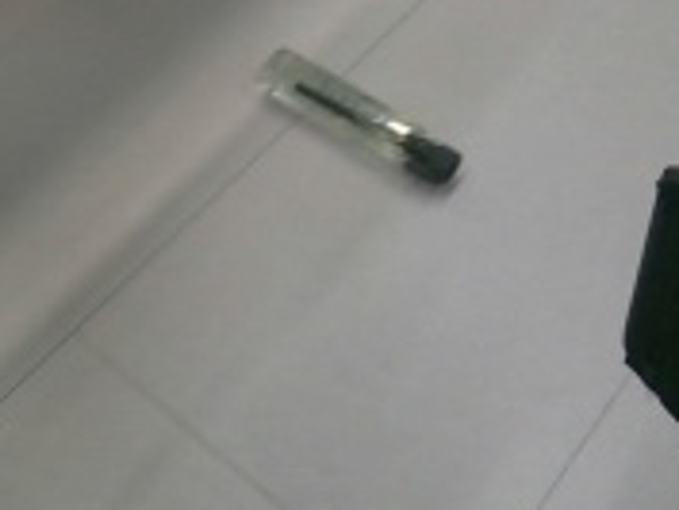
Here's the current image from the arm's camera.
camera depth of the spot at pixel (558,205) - 19.4cm.
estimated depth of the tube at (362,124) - 20.0cm.
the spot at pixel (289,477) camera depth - 15.7cm.
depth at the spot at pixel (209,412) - 16.2cm.
